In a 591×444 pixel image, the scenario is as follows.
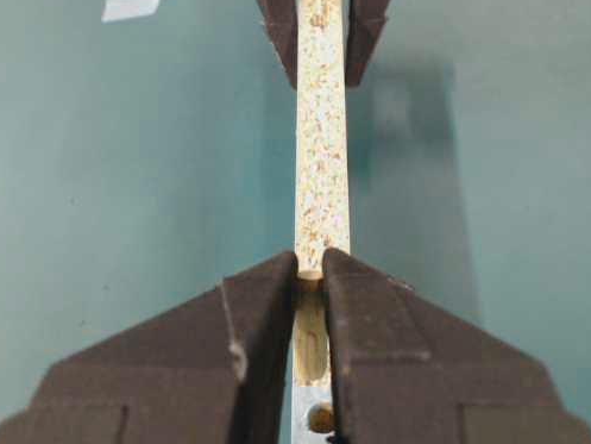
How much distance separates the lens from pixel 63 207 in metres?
0.305

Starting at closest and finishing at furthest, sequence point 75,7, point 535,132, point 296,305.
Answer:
point 296,305 → point 535,132 → point 75,7

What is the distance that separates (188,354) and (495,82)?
267 mm

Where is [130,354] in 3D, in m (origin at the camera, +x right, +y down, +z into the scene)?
(-0.021, 0.017, 0.097)

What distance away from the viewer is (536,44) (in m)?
0.347

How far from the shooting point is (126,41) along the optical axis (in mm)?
373

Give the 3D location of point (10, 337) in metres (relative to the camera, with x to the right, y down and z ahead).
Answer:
(-0.097, 0.039, 0.267)

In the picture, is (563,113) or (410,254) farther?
(563,113)

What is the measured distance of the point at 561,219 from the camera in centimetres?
28.0

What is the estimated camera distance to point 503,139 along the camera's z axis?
0.310 metres

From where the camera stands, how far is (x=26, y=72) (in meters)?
0.363

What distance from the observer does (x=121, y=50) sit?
0.368 m

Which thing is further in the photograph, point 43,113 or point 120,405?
point 43,113

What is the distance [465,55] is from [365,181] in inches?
3.50

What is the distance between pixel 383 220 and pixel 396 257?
18mm

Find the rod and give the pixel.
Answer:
(308, 268)

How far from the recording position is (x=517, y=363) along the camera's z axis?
0.089 meters

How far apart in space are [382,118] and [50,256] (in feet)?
0.468
